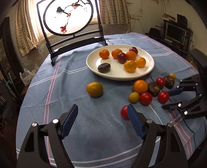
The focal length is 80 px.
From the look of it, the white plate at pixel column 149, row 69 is 0.209 m from the camera.
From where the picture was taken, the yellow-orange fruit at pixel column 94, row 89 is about 0.189 m away.
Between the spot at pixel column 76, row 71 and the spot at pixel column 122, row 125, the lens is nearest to the spot at pixel column 122, row 125.
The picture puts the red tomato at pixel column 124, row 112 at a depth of 0.145 m.
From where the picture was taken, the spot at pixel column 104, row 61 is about 0.313 m away.
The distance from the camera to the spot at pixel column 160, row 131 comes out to 0.056 m.
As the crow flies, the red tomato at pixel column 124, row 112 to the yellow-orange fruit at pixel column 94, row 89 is 0.086 m.
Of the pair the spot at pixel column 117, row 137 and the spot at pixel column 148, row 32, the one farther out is the spot at pixel column 148, row 32.
